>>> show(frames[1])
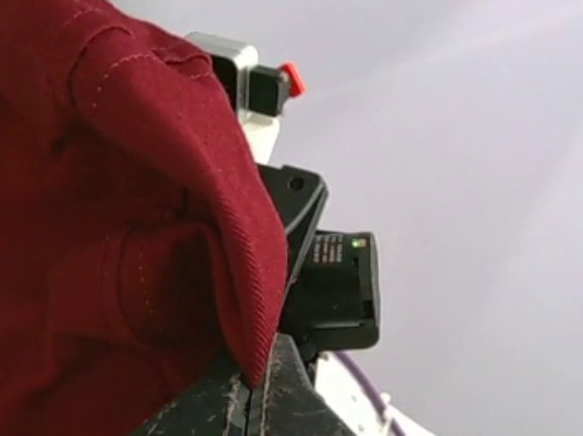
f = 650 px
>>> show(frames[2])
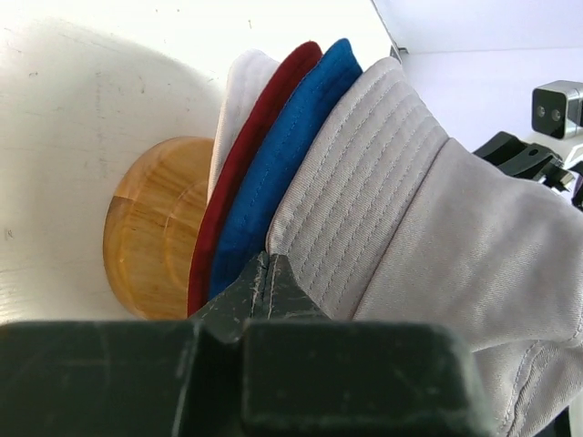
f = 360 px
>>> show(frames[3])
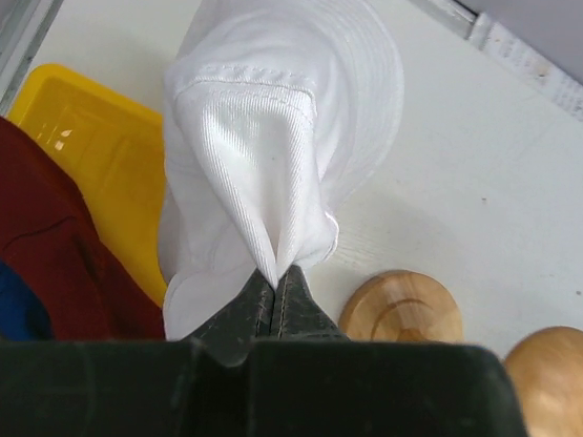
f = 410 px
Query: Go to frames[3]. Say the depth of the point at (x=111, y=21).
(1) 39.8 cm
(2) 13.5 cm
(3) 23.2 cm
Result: (1)
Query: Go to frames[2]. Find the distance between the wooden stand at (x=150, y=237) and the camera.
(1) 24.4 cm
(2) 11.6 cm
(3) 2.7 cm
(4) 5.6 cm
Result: (1)
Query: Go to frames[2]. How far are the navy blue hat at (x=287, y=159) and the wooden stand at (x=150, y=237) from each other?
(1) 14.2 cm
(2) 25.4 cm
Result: (1)
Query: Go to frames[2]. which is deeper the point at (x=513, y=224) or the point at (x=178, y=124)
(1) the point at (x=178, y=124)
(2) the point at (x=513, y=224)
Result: (1)
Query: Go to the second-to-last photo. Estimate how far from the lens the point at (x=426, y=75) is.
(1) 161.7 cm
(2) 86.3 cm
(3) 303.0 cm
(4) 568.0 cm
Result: (2)
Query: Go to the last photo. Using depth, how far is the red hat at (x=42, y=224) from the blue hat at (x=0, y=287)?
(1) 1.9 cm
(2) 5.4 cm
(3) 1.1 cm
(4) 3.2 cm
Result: (2)
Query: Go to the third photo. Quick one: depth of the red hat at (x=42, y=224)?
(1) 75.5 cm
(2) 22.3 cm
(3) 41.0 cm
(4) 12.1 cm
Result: (2)
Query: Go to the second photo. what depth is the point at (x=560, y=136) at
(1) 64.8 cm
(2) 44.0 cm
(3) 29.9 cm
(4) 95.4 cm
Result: (3)
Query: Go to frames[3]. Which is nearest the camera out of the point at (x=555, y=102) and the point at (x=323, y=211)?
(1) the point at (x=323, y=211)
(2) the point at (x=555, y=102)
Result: (1)
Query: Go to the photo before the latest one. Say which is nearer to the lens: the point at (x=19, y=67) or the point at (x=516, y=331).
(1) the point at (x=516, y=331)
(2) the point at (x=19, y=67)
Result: (1)
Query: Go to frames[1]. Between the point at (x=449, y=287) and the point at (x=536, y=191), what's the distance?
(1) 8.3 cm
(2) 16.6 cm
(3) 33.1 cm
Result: (2)
